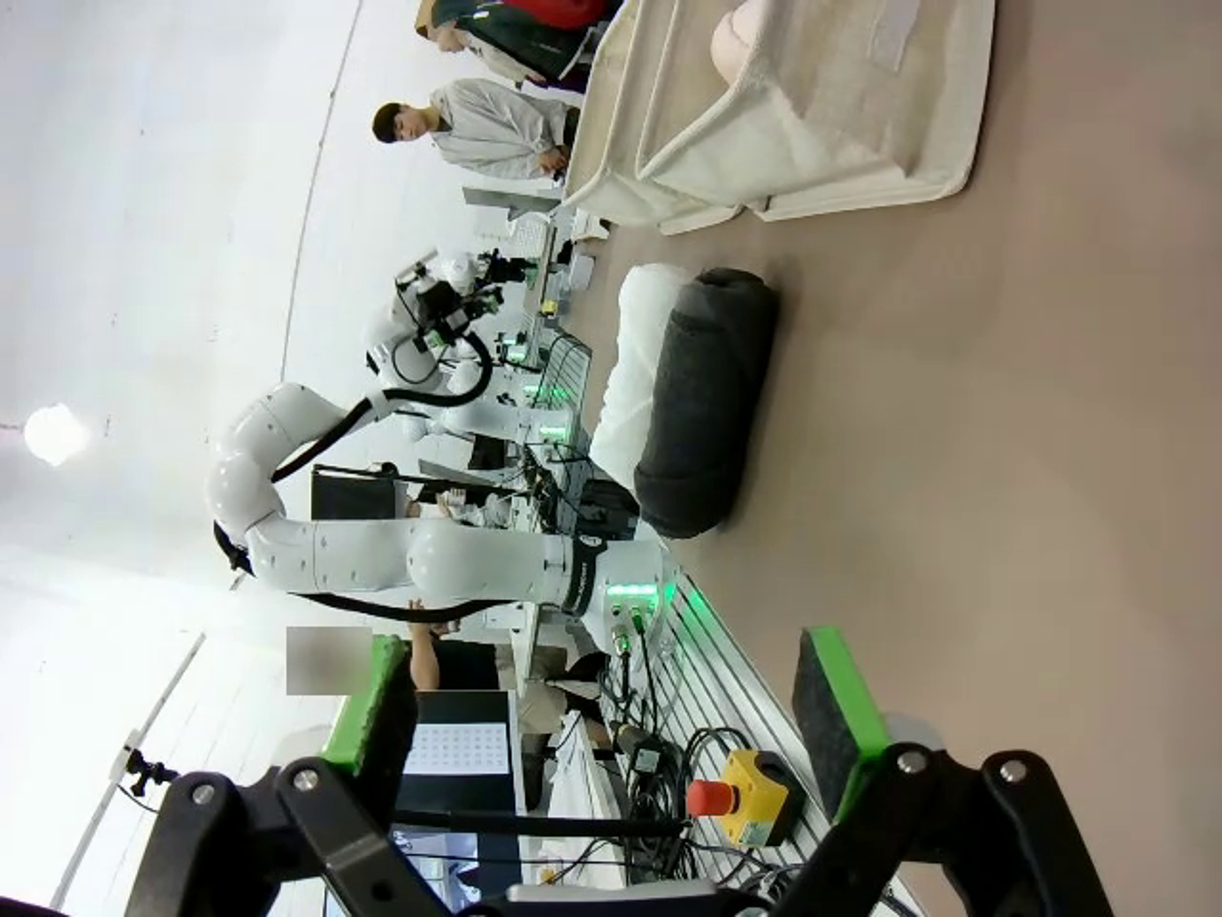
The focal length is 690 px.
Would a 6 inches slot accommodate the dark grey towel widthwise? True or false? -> true
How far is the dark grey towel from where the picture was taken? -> 19.1 inches
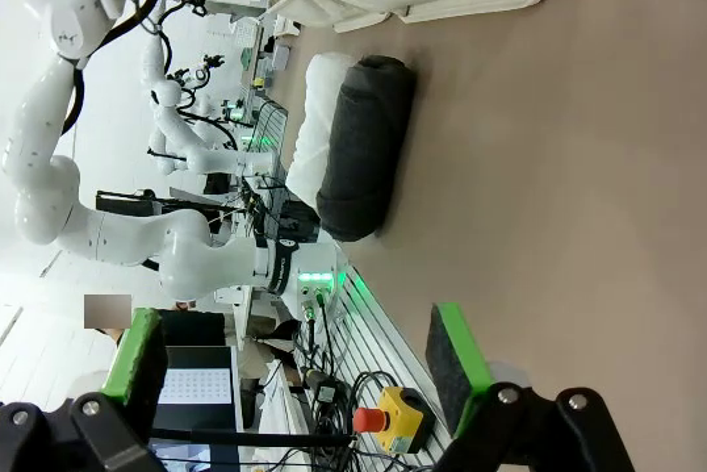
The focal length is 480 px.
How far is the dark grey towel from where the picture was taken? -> 19.1 inches
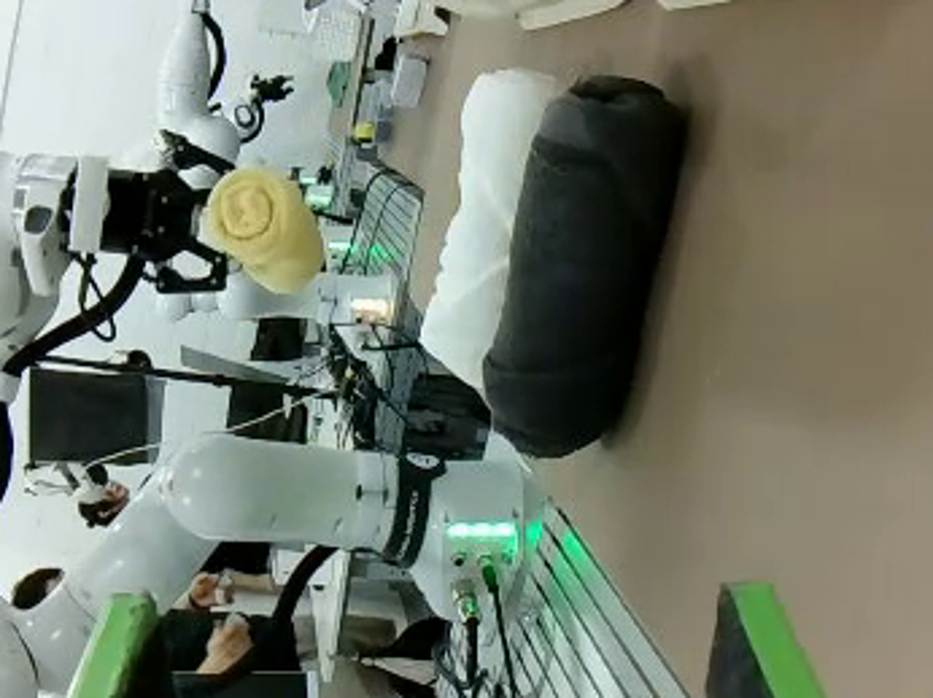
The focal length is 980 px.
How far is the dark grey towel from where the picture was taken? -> 19.1 inches
